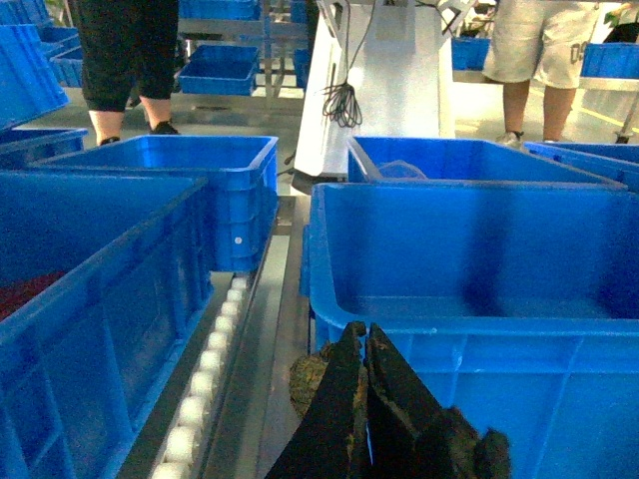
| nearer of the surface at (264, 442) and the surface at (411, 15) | the surface at (264, 442) |
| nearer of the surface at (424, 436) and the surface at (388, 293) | the surface at (424, 436) |
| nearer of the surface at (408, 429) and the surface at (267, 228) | the surface at (408, 429) |
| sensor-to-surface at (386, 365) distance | 8.1 cm |
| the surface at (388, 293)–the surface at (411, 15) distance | 95.1 cm |
